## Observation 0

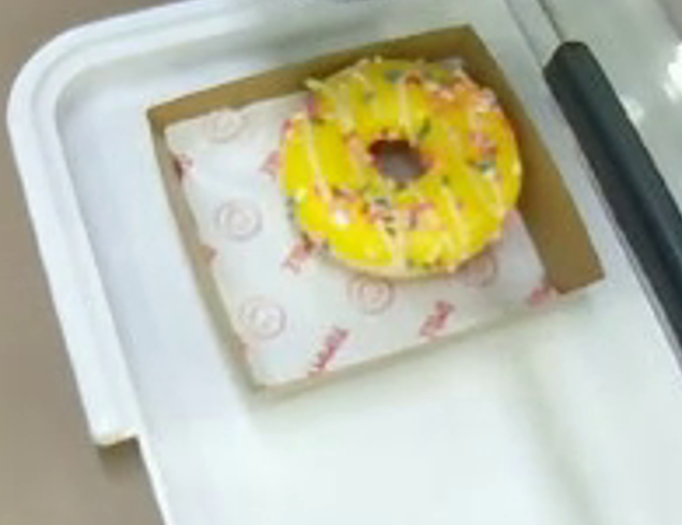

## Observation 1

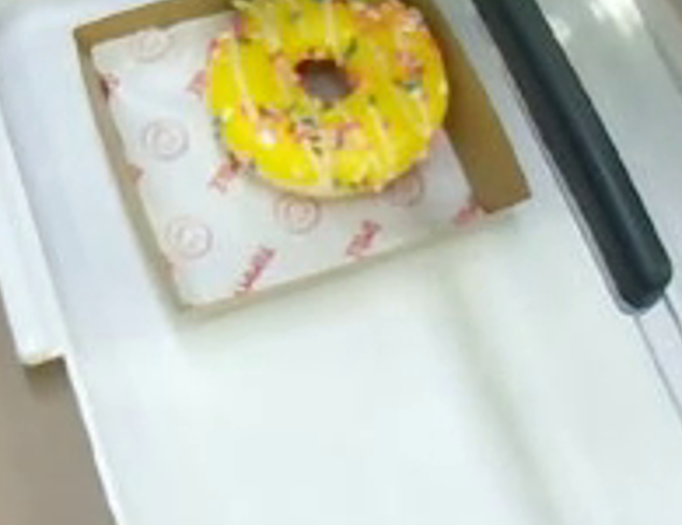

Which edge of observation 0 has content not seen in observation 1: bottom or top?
top
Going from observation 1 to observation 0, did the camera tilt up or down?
up
